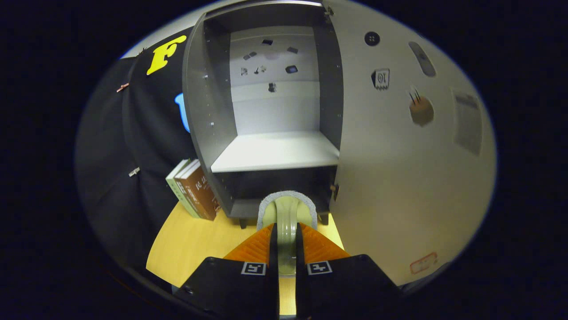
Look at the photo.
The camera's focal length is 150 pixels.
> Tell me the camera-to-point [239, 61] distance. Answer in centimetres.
approximately 40.4 cm
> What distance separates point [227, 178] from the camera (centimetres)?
approximately 44.1 cm
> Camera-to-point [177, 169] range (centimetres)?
approximately 44.1 cm
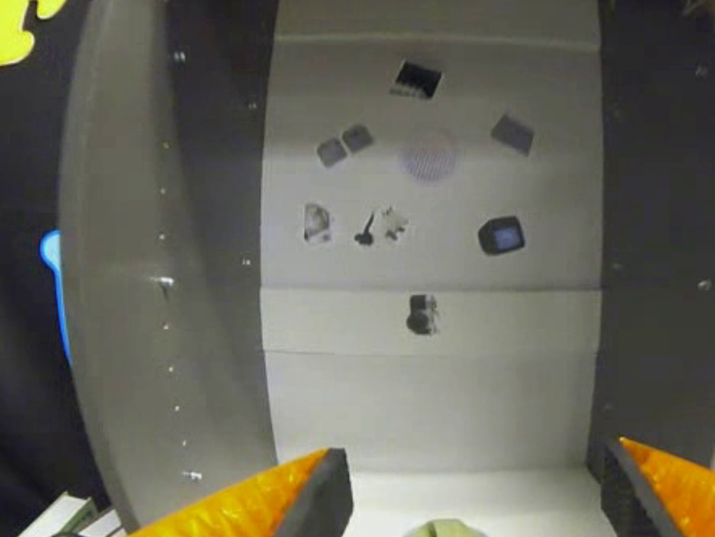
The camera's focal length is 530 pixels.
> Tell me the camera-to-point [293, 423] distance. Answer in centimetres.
approximately 54.9 cm
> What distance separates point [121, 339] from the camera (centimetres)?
approximately 27.8 cm
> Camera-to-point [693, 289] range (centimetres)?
approximately 30.1 cm
